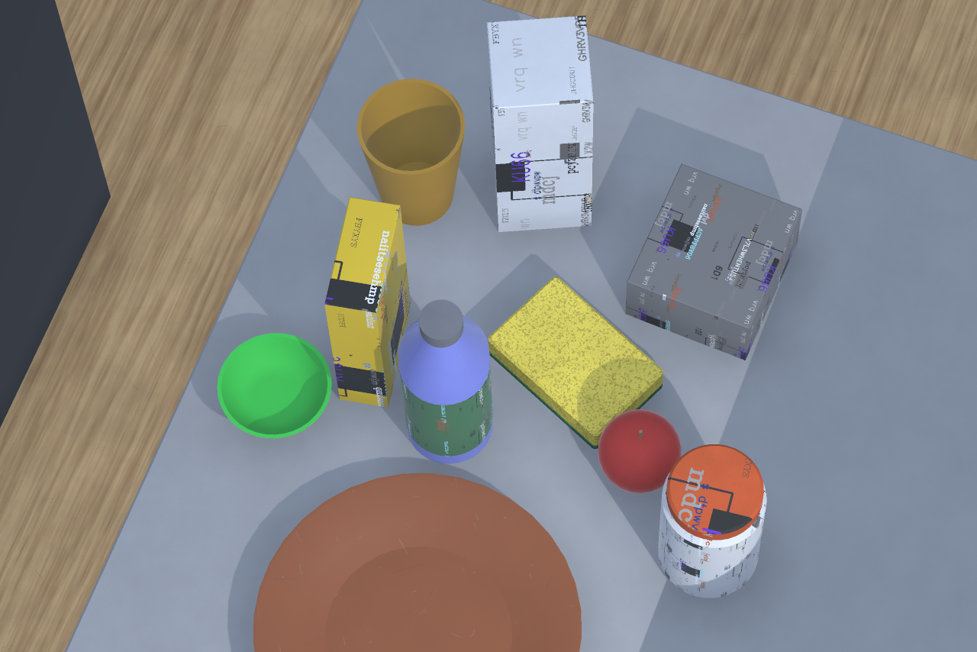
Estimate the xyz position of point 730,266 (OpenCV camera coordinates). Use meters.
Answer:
(0.175, -0.043, 2.382)

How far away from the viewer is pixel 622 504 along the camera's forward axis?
7.780ft

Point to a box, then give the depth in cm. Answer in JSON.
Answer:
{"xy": [541, 122], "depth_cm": 230.6}

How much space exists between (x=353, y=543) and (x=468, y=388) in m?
0.160

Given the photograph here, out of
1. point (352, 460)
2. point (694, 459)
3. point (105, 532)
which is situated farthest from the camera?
point (105, 532)

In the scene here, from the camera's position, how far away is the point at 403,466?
2.387 m

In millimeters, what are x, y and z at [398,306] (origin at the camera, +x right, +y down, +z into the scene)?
(-64, -14, 2369)

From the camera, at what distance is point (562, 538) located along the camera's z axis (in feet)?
7.748

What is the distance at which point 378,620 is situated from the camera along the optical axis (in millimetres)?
2335

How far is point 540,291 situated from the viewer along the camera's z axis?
241.1cm

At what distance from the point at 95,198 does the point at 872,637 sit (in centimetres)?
111.3

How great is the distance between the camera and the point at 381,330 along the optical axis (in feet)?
7.525

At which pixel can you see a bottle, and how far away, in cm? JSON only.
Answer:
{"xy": [446, 384], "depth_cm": 226.5}

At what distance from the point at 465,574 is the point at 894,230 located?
0.418 m

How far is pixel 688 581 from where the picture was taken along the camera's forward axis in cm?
231.2

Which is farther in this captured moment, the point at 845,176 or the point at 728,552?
the point at 845,176

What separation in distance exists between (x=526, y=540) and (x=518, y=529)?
10 mm

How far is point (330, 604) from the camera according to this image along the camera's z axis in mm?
2340

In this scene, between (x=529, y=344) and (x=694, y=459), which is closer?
(x=694, y=459)
